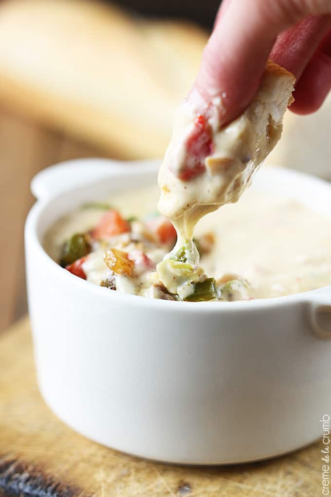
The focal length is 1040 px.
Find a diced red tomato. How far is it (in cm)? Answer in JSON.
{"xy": [197, 149], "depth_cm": 25.7}
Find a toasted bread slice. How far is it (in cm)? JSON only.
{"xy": [227, 151], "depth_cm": 25.7}
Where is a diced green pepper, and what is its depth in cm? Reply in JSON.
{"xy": [75, 249], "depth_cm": 32.3}
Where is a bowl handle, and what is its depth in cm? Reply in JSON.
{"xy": [82, 174], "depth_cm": 37.0}
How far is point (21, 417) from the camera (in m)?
0.318
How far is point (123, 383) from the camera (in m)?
0.281
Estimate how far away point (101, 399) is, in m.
0.289
